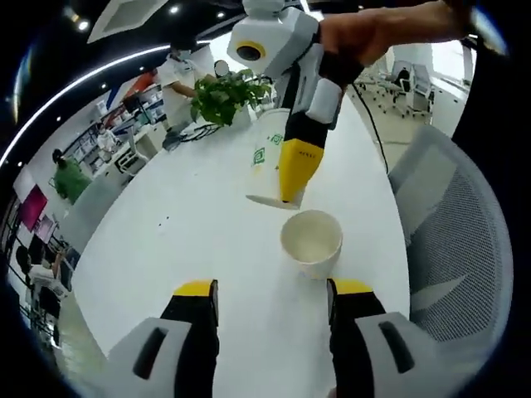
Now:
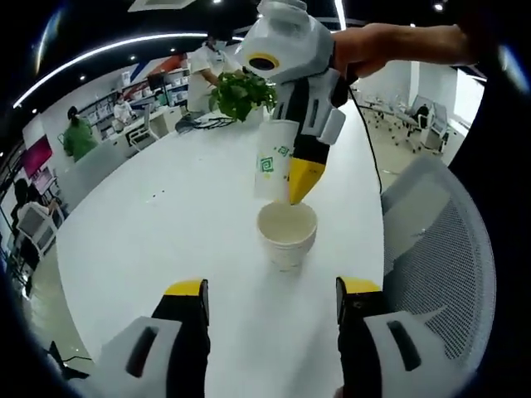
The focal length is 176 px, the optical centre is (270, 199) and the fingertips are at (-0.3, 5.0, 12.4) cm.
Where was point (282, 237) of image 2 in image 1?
[302, 245]
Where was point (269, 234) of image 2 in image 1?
[289, 245]
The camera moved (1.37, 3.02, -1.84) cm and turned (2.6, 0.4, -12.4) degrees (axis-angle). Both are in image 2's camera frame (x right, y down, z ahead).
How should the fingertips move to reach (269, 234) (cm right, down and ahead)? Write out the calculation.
Same point in image 1: (289, 245)
Lens distortion: too large to triangulate
Estimated depth ≈ 21.9 cm
Right of the camera = (x − centre x) × depth / focal length = (269 − 270) × 21.9 / 176 = -0.1 cm
Down from the camera = (y − centre y) × depth / focal length = (234 − 199) × 21.9 / 176 = 4.4 cm
Offset = (right, down, depth) − fingertips = (-0.1, 4.4, 21.9) − (-0.3, 5.0, 12.4) = (0.2, -0.6, 9.5) cm
If I closed now, would that point be between the fingertips? no
